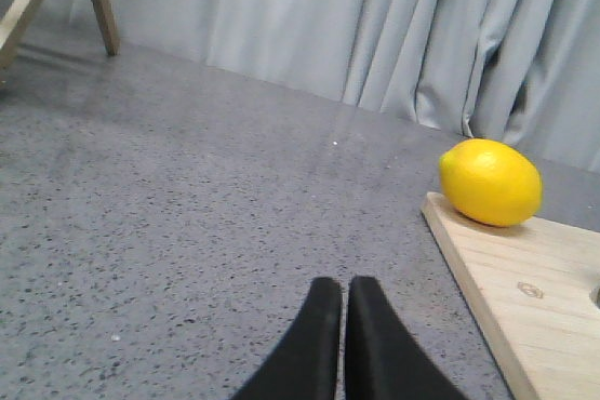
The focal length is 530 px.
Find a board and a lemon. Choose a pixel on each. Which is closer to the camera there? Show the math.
Board: pixel (595, 380), depth ≈ 27.5 cm
Lemon: pixel (489, 180), depth ≈ 39.3 cm
Depths: 27.5 < 39.3
Answer: board
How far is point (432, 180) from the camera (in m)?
0.561
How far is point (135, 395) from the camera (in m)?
0.208
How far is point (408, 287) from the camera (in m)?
0.341
